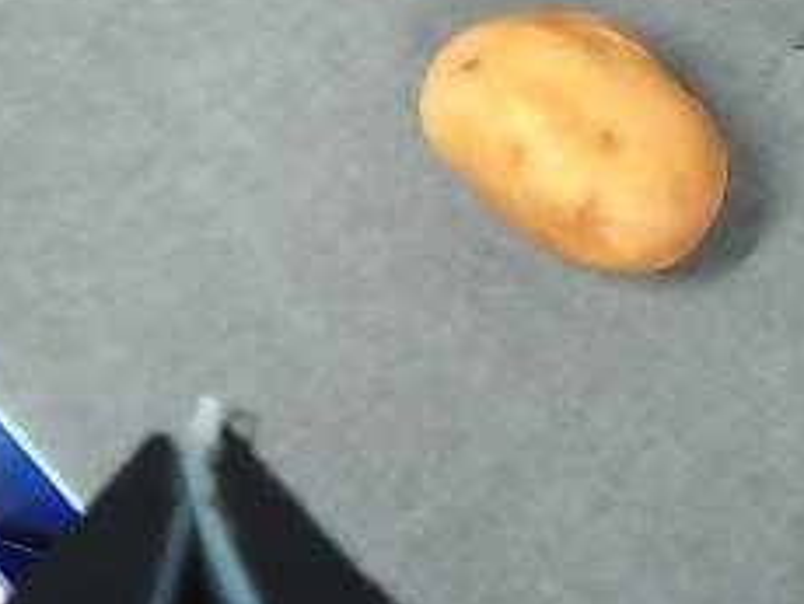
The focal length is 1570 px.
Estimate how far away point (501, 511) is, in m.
0.445
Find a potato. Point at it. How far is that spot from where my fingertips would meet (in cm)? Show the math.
Where the fingertips would meet: at (197, 470), depth ≈ 13.4 cm
Potato: at (547, 102), depth ≈ 43.1 cm
Forward = object depth - fingertip depth = 43.1 - 13.4 = 29.7 cm
Right of the fingertips ≈ 9.5 cm
Down from the fingertips ≈ -4.3 cm
Distance = √(forward² + right² + down²) = √(29.7² + 9.5² + (-4.3)²) = 31.5 cm
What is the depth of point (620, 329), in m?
0.457
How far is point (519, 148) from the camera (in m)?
0.435
